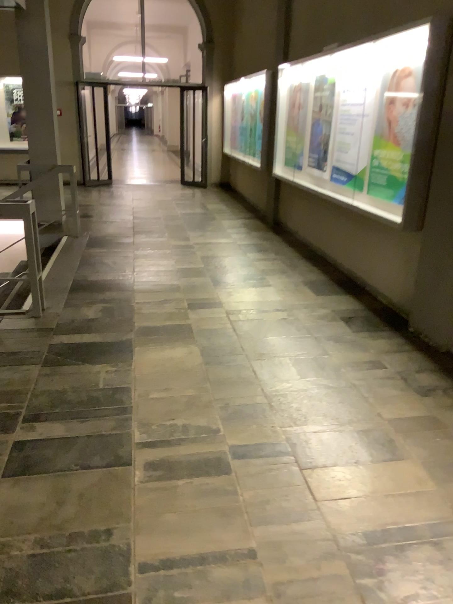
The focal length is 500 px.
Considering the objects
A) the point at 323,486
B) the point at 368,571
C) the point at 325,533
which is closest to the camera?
the point at 368,571

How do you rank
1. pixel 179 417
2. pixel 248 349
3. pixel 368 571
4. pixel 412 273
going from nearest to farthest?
pixel 368 571, pixel 179 417, pixel 248 349, pixel 412 273

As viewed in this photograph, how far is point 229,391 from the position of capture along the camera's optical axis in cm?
296

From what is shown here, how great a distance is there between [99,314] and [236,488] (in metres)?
2.23

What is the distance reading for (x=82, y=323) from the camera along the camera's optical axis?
151 inches

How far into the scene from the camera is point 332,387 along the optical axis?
9.97ft

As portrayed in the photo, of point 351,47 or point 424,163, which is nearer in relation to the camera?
point 424,163

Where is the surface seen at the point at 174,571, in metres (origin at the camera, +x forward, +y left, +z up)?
(1.74, 0.18, -0.96)

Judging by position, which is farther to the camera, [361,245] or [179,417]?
[361,245]

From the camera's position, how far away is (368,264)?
471 cm

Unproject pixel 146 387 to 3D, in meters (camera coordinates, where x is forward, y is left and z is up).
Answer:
(2.98, 0.47, -0.55)

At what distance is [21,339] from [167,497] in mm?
1898

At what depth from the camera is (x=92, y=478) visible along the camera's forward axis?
7.26 ft

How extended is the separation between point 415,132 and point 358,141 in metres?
1.05

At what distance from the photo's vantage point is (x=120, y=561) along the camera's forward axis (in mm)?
1785

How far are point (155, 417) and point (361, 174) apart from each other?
309cm

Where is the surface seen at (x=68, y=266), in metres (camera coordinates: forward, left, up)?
(4.91, 1.55, 0.28)

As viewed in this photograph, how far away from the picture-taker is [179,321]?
3918 mm

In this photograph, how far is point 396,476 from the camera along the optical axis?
2285 mm

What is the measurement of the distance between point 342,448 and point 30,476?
1466mm

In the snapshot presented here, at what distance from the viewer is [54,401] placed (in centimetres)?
279

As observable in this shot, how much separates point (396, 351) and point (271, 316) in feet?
3.31

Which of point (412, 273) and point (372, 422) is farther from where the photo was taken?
point (412, 273)
